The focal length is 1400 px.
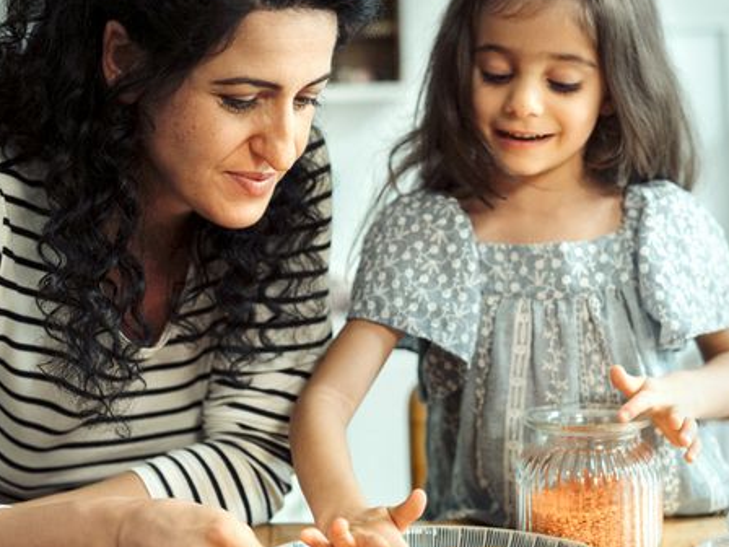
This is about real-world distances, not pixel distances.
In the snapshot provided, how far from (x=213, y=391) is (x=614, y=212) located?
0.47m

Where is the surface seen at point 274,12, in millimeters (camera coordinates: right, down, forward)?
(-79, -228, 1221)

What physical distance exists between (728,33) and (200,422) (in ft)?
8.32

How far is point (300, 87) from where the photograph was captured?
1.23 metres

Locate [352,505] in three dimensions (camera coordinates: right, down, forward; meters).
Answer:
(-0.01, 0.20, 1.23)

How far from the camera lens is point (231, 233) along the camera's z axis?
1.42 m

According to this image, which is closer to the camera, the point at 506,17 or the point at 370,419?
the point at 506,17

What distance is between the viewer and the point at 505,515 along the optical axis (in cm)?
138

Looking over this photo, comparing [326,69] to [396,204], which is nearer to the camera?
[326,69]

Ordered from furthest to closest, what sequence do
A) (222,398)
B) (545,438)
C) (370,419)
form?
(370,419), (222,398), (545,438)

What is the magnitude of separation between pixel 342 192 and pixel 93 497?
2473 millimetres

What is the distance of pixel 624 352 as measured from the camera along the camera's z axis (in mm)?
1456

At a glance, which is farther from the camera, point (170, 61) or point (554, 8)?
point (554, 8)

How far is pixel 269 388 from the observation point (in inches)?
55.2

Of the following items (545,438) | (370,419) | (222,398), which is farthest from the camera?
(370,419)

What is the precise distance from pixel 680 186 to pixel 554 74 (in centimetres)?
24

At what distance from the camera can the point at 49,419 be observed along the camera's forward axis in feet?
4.53

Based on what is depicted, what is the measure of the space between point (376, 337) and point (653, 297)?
288mm

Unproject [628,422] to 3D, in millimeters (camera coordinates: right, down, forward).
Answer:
(225, 127, 1192)

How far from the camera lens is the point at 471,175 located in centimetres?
152

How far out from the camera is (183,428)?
1442 millimetres

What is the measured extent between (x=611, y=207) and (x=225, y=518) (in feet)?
2.14

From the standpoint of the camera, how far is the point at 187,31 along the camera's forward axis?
1.21 m
